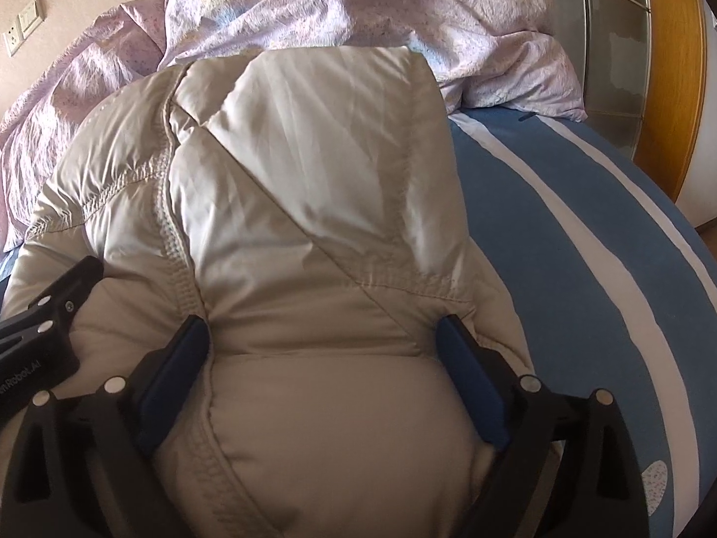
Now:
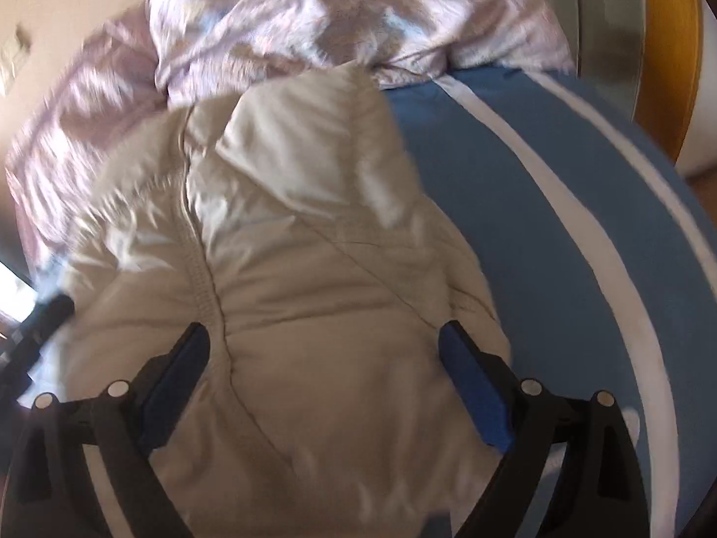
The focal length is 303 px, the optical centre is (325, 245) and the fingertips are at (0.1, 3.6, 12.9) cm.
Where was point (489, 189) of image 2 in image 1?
[509, 224]
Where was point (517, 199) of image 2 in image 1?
[539, 237]
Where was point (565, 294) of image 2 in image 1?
[595, 338]
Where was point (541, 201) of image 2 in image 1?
[563, 240]
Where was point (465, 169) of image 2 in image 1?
[482, 203]
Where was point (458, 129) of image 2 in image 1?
[474, 163]
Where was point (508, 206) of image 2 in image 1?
[530, 243]
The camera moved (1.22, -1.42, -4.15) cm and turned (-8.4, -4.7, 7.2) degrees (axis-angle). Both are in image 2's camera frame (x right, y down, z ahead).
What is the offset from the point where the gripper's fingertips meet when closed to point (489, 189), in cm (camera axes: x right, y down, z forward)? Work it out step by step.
Same point in image 1: (509, 224)
Lens distortion: too large to triangulate
Estimated depth ≈ 21.2 cm
Right of the camera ≈ 13.0 cm
Down from the camera ≈ -4.5 cm
Offset = (right, down, depth) − fingertips = (13.0, -4.5, 21.2) − (0.1, 3.6, 12.9) = (12.9, -8.1, 8.3) cm
Would closing now pinch that exact spot? no
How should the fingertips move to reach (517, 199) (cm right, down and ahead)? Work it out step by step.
Same point in image 1: (539, 237)
Lens distortion: too large to triangulate
Estimated depth ≈ 19.7 cm
Right of the camera ≈ 14.7 cm
Down from the camera ≈ -3.5 cm
Offset = (right, down, depth) − fingertips = (14.7, -3.5, 19.7) − (0.1, 3.6, 12.9) = (14.6, -7.1, 6.8) cm
Would closing now pinch that exact spot? no
